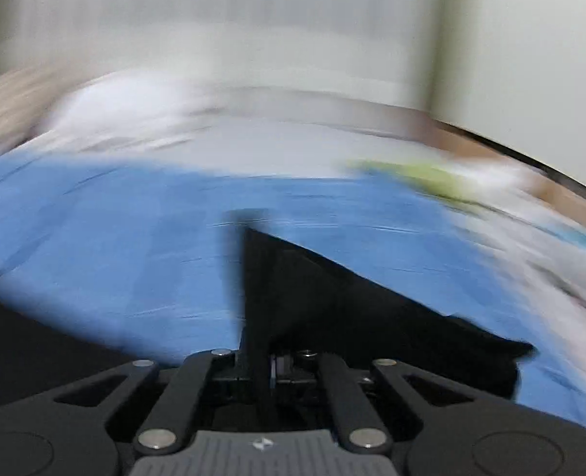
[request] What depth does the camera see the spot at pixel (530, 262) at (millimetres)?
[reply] 490 mm
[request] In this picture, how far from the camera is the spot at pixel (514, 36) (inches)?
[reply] 35.2 in
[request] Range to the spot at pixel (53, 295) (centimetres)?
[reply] 30.0 cm
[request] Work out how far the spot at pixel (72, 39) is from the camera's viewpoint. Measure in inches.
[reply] 49.0 in
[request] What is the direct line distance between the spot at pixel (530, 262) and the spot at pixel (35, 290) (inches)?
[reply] 26.5 in
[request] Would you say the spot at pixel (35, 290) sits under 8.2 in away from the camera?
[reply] no
